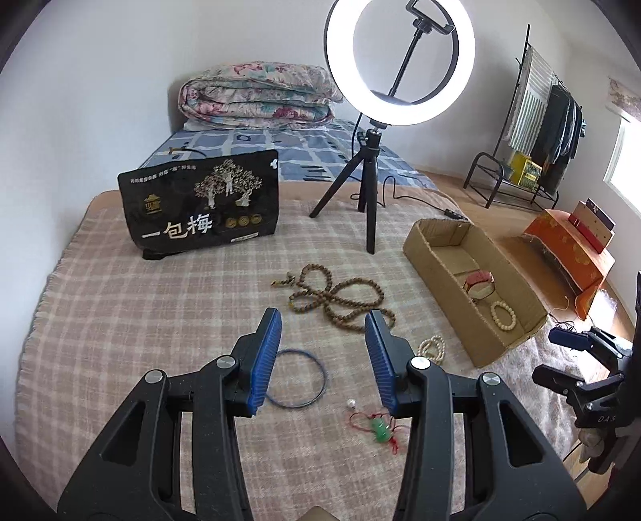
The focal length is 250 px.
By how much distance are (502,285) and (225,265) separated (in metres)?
0.482

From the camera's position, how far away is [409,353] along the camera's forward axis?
0.085 meters

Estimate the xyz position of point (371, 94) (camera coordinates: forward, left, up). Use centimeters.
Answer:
(28.1, -6.9, 21.5)

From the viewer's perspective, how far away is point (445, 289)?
1.056 feet

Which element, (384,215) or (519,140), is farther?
(519,140)

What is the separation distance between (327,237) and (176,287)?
0.855 ft

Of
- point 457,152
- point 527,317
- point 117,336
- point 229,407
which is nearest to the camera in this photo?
point 229,407

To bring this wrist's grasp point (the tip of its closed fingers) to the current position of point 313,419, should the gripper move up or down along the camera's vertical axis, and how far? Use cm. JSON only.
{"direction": "down", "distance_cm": 13.0}

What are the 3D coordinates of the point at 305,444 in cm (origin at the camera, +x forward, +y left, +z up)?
(18.4, 1.5, -18.3)

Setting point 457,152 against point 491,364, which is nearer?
point 491,364

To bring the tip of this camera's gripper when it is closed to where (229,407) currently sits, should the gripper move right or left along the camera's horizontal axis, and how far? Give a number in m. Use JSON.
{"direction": "left", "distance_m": 0.029}

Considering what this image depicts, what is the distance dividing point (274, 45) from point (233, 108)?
0.631m

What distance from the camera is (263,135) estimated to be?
91.8cm

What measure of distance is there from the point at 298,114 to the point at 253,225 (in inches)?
33.98

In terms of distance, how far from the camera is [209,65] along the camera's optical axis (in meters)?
1.040

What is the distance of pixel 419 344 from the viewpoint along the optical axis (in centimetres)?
28.8

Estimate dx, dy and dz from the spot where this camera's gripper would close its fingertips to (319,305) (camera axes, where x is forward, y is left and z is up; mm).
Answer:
(186, 2, -34)

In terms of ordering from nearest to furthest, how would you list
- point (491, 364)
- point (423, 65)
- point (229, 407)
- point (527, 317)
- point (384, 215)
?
point (229, 407), point (491, 364), point (527, 317), point (384, 215), point (423, 65)

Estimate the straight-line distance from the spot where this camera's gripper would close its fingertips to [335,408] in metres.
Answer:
0.152

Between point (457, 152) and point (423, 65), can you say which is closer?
point (423, 65)

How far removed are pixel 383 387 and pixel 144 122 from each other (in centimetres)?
94.0

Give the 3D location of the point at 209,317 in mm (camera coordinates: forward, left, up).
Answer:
(272, 136, -79)

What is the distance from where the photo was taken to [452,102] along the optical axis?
1.040ft

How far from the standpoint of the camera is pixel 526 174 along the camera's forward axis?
1.574m

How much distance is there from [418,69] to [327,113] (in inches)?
39.19

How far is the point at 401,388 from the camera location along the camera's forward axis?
0.069m

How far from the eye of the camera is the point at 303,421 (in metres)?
0.201
